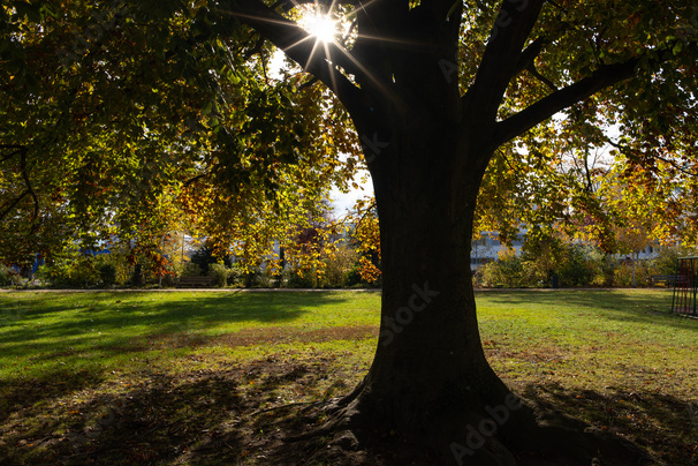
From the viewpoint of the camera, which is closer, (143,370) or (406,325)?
(406,325)

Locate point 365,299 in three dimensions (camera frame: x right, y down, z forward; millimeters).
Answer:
(864, 2799, 22067)

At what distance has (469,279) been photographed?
5.19m

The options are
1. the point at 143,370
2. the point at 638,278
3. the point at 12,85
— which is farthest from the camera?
the point at 638,278

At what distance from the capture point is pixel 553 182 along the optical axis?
10461 millimetres

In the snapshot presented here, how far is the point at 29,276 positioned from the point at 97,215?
30672 millimetres

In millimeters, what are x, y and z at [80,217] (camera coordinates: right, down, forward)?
(-4550, -316, 9557)

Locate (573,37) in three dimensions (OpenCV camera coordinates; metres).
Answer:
(3.23, -2.82, 6.67)

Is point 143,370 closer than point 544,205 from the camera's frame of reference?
Yes

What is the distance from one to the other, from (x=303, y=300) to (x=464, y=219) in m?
17.2

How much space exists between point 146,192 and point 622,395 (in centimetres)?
849

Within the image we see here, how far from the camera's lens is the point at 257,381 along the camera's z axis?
25.6 feet

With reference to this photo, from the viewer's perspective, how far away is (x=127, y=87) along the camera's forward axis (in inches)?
288

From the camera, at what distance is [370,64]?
212 inches

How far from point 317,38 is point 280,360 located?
577 centimetres

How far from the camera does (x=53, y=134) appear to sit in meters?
7.39

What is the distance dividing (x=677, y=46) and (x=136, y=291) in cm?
2851

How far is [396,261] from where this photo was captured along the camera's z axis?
16.9ft

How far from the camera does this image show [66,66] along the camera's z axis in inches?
290

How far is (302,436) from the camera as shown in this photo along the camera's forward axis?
523 cm

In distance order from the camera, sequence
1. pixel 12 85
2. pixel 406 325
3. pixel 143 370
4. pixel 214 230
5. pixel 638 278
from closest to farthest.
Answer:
1. pixel 406 325
2. pixel 12 85
3. pixel 143 370
4. pixel 214 230
5. pixel 638 278

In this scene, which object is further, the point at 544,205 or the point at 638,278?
the point at 638,278

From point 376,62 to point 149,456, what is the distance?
14.6ft
